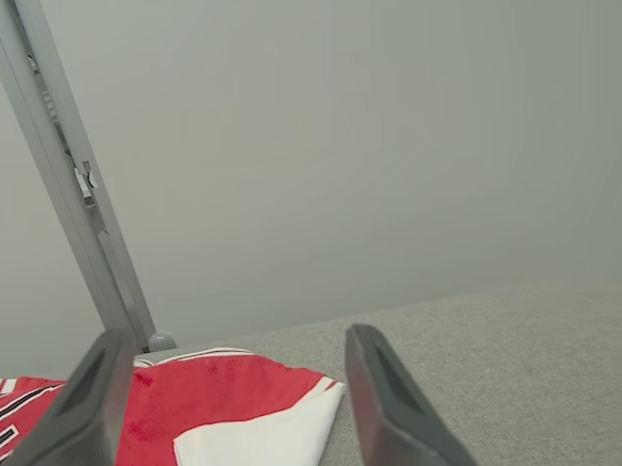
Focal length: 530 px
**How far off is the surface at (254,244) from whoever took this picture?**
Roughly 68.4 cm.

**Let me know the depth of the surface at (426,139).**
That's 65.3 cm.

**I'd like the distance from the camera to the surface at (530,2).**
Maybe 61.4 cm.

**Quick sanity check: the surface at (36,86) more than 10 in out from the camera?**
Yes

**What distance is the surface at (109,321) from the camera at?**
I'd say 69.9 cm.

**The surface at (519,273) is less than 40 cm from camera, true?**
No

